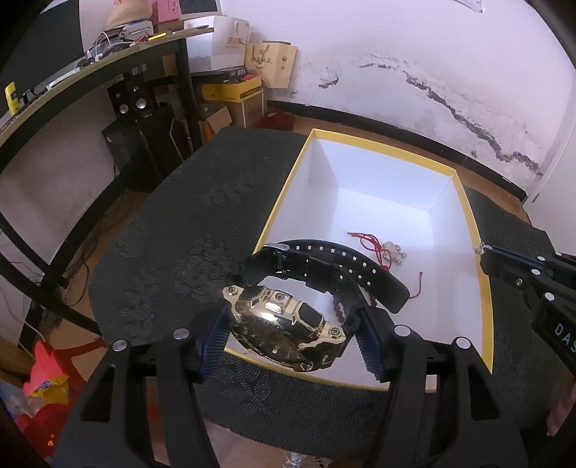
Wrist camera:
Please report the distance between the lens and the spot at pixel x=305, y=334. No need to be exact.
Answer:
3 inches
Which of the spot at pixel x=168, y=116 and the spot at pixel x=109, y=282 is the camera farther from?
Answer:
the spot at pixel x=168, y=116
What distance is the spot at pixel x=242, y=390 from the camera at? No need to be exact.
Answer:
8 inches
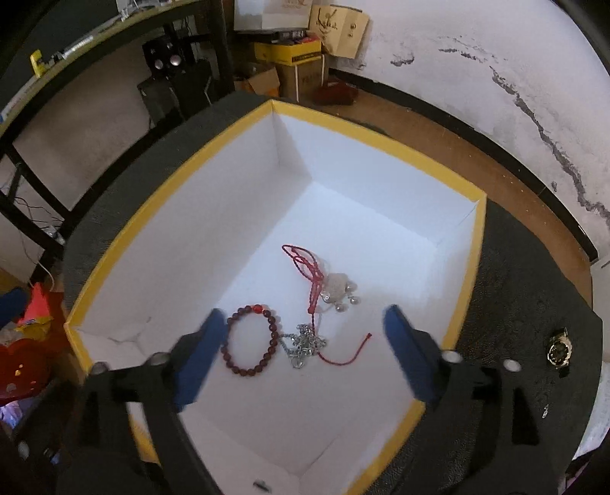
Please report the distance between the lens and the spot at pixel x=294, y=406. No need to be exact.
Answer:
7 inches
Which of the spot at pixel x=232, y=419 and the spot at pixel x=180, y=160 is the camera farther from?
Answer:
the spot at pixel x=180, y=160
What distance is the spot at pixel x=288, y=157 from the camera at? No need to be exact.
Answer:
11 inches
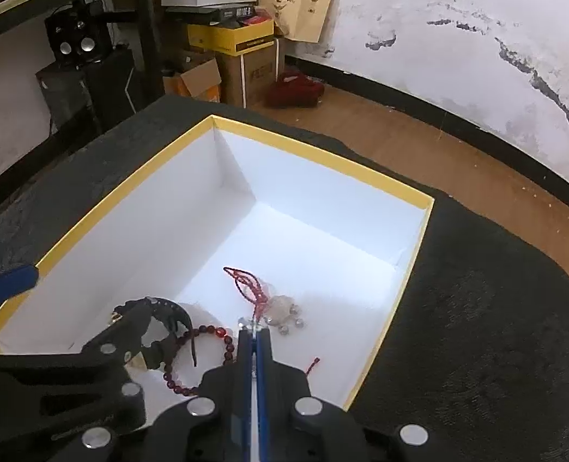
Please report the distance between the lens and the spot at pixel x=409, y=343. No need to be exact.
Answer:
12 inches
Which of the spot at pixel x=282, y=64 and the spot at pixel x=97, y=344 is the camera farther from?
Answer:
the spot at pixel x=282, y=64
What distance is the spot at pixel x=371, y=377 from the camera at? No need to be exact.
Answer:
11 inches
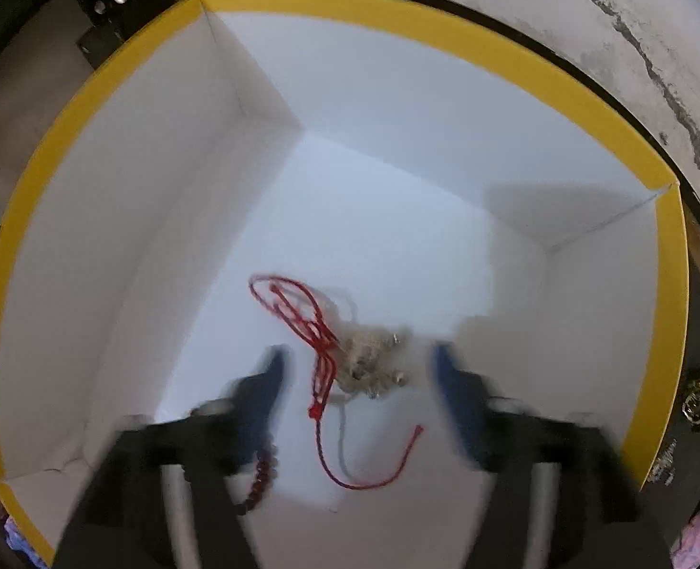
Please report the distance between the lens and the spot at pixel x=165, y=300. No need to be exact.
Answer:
6 inches
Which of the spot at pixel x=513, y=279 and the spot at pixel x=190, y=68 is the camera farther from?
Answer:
the spot at pixel x=513, y=279
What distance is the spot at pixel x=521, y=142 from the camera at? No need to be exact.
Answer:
4 inches
